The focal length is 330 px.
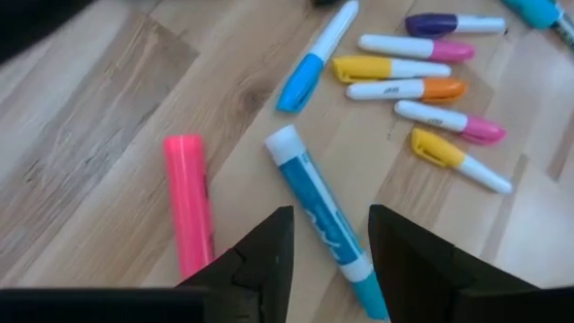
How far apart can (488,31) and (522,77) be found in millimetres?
49

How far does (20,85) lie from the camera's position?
6.27 inches

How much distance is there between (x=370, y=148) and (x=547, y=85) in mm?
176

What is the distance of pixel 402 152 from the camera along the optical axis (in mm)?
213

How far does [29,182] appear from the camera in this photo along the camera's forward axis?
156 millimetres

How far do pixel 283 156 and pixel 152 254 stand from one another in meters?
0.081

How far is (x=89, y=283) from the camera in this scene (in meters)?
0.158

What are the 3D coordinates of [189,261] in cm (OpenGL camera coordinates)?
(-4.5, -4.7, -15.7)

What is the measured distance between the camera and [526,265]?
0.233m

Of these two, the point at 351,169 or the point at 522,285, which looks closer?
the point at 522,285

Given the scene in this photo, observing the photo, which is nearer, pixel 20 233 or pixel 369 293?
pixel 20 233

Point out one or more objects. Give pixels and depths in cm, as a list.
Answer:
- light blue marker (323, 223): 17.9 cm
- pink marker (186, 196): 15.9 cm

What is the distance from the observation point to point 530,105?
0.823 feet

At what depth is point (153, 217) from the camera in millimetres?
168

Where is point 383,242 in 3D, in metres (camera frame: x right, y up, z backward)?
(0.027, -0.022, -0.091)

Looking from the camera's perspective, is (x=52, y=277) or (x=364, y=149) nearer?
(x=52, y=277)

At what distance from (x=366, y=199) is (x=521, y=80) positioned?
16.8cm

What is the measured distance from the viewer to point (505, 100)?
244mm
